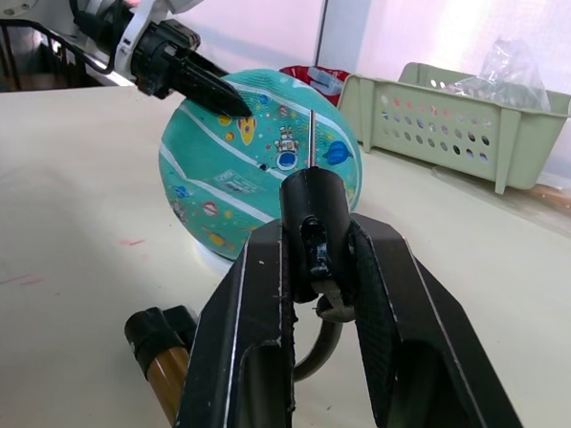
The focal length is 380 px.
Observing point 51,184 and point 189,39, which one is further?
point 51,184

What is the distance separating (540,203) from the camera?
0.500 metres

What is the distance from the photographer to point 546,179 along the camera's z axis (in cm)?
52.7

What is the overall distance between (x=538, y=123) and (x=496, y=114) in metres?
0.046

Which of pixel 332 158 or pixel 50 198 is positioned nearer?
pixel 332 158

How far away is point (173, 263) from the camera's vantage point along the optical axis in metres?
0.338

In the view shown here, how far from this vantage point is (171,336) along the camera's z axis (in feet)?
0.801

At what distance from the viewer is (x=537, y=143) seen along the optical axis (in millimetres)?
457

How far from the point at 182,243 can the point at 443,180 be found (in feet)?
1.235

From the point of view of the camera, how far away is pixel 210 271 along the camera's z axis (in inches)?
13.10

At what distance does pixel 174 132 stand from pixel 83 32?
11.3 cm

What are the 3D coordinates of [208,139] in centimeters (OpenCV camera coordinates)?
(-6.4, -6.3, 31.3)

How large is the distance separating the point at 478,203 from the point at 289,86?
327 millimetres

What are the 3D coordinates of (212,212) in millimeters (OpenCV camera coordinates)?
(-59, -1, 306)

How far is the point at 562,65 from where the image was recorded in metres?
0.632

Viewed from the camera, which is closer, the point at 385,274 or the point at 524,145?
the point at 385,274

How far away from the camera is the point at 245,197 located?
302 millimetres
